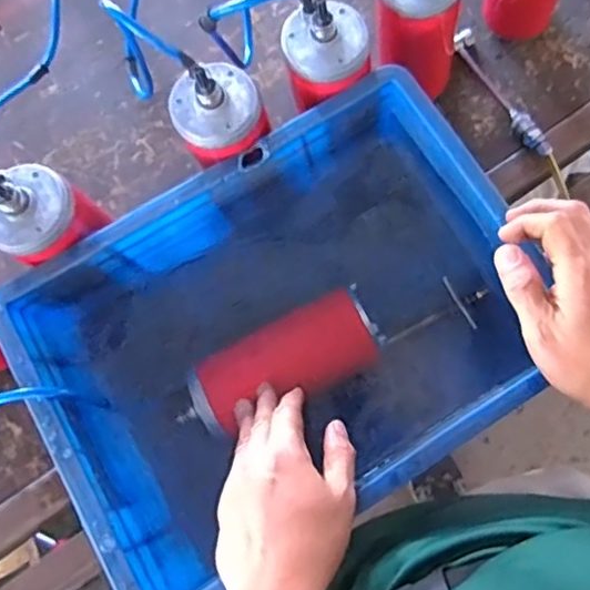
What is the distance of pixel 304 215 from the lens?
23.14 inches

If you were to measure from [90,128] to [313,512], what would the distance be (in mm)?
499

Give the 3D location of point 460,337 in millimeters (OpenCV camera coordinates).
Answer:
(152, 38, 563)

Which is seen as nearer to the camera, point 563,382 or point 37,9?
point 563,382

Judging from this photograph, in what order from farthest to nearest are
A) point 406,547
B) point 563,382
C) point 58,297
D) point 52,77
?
1. point 52,77
2. point 58,297
3. point 406,547
4. point 563,382

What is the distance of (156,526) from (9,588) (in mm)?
184

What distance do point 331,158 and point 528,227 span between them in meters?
0.220

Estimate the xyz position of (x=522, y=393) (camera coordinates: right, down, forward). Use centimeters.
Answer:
(17.0, 7.2, 45.8)

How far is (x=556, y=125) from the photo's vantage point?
0.651m

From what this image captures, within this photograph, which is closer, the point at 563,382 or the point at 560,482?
the point at 563,382

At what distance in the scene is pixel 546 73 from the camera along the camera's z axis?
656 millimetres

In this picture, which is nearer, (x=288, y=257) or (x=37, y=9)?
(x=288, y=257)

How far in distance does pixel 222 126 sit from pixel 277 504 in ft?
0.954

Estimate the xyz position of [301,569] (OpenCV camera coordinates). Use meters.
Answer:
(0.006, 0.171, 0.410)

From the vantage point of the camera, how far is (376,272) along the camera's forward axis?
58.9cm

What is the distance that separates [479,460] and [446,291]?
85.9 cm

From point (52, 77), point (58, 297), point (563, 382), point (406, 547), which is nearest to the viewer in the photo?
point (563, 382)

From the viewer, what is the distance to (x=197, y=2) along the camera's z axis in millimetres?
740

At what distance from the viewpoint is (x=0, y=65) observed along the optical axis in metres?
0.745

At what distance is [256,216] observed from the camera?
585 millimetres

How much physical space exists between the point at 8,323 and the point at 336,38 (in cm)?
35.1

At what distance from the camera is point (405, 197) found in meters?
0.593

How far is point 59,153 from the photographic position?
714mm
